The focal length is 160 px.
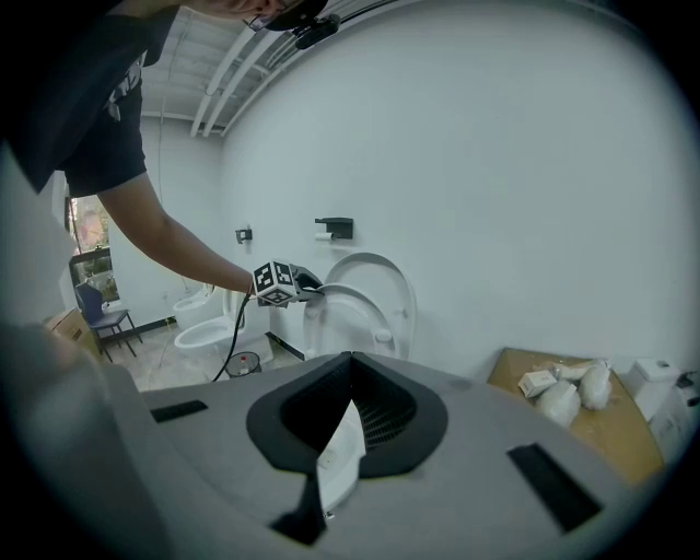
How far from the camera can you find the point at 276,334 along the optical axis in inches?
59.24

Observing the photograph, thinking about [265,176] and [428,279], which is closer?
[428,279]

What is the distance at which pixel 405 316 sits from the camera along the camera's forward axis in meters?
0.51

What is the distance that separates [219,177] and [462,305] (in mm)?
3316

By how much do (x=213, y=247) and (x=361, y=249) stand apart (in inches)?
99.79

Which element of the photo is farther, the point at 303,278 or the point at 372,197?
the point at 372,197

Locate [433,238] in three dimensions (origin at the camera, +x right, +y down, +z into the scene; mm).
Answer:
(318, -132, 608)

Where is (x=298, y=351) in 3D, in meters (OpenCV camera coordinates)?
(-0.480, 0.695, 1.329)

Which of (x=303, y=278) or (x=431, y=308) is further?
(x=431, y=308)

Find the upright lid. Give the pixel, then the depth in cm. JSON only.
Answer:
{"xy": [388, 275], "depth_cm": 53.8}

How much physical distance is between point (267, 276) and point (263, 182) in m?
1.32

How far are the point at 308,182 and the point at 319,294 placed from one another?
77.7cm

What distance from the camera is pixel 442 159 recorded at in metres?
0.52

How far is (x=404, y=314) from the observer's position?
20.05 inches

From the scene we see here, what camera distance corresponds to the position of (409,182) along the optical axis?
61.4 cm

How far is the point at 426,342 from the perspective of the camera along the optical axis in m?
0.69

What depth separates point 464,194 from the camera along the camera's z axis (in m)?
0.51

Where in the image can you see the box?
(536, 383)

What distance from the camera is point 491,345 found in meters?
0.53

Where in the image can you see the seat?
(345, 305)
